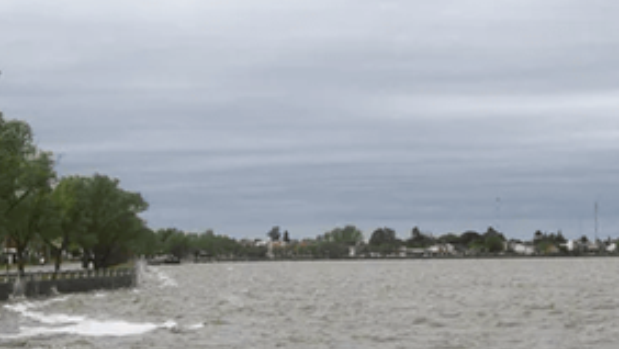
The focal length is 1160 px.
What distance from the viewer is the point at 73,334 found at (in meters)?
51.0

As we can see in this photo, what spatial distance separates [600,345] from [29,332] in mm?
24551

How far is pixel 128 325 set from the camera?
58925 mm

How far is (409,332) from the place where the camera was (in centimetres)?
5196

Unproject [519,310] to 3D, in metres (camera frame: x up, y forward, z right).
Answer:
(-8.19, 69.95, 12.57)

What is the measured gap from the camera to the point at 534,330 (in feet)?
172

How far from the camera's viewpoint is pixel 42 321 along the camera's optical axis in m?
60.1

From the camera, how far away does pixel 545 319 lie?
198 feet

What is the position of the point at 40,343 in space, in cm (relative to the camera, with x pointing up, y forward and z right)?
(-666, 4484, -1060)

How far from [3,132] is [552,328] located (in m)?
32.4

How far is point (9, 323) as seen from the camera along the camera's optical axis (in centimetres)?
5679

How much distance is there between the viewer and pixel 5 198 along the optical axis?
76.8m

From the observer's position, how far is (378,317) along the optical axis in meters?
65.3

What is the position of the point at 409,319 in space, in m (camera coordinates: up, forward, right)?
(-7.85, 62.66, 5.39)
